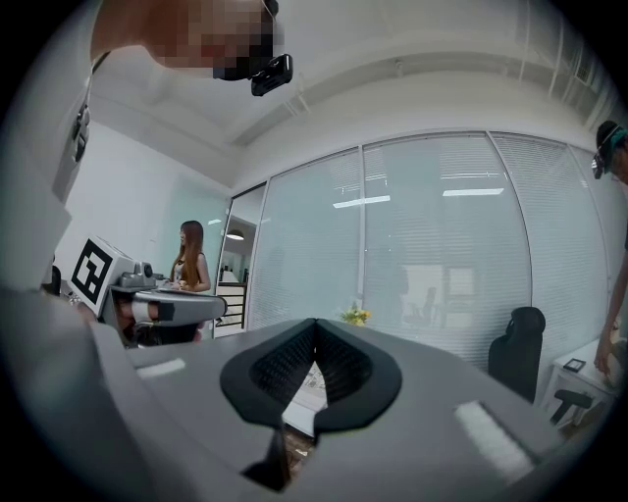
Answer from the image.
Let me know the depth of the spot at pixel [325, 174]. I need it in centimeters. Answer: 124.6 centimeters
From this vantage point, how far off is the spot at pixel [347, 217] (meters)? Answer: 1.039 meters
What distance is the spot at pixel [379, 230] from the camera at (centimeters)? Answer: 90.4 centimeters
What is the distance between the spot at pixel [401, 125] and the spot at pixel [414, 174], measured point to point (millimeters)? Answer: 559 millimeters
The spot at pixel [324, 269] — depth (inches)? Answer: 40.9 inches
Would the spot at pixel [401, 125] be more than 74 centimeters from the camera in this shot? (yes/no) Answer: Yes
